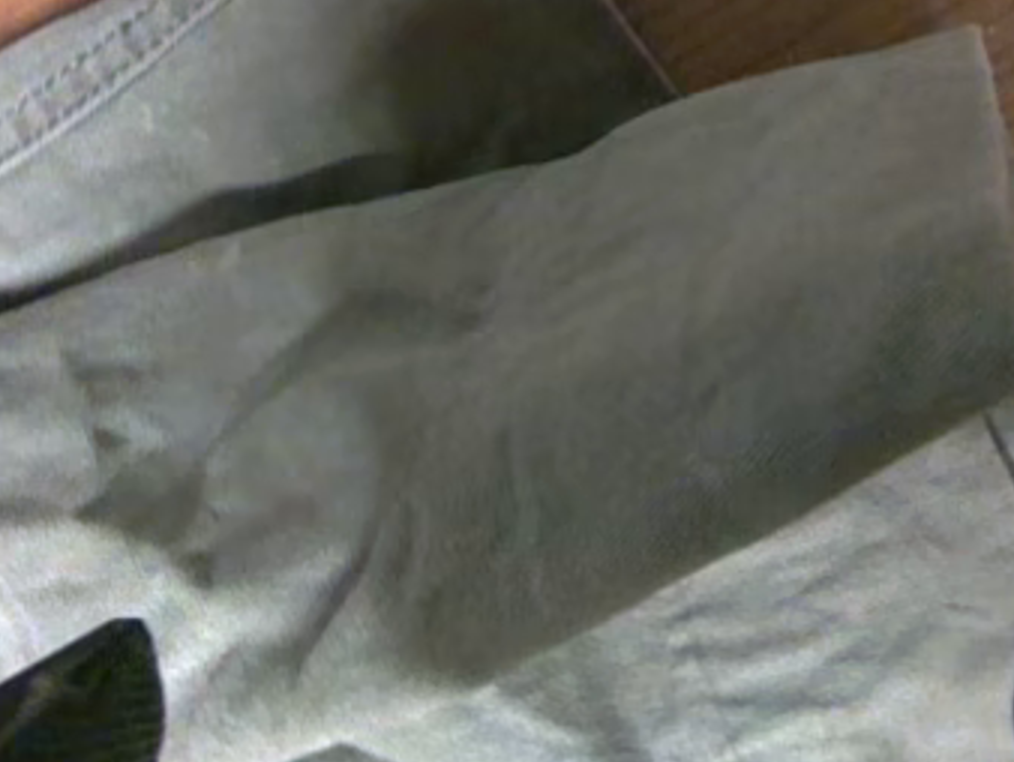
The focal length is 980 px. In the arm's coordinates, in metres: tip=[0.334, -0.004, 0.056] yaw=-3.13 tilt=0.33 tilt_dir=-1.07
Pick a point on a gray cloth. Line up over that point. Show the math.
Gray cloth: at (586, 466)
Going straight down, the gripper lands at: (643, 514)
Gap right in the image ≈ -0.010 m
Gap up in the image ≈ 0.007 m
Image right, in the arm's axes = (cos(yaw), sin(yaw)) = (cos(-3.13), sin(-3.13)) = (-1.000, -0.012)
Image up, in the arm's axes = (-sin(yaw), cos(yaw)) = (0.012, -1.000)
Move = gap right × image right + gap up × image up = -0.010 × (-1.000, -0.012) + 0.007 × (0.012, -1.000) = (0.010, -0.007) m
Target = tip + move = (0.334, -0.004) + (0.010, -0.007) = (0.344, -0.011) m
Length of the move = √(0.010² + (-0.007)²) = 0.012 m
Lined up to begin with (within 0.02 m)? 0.012 < 0.02, so yes
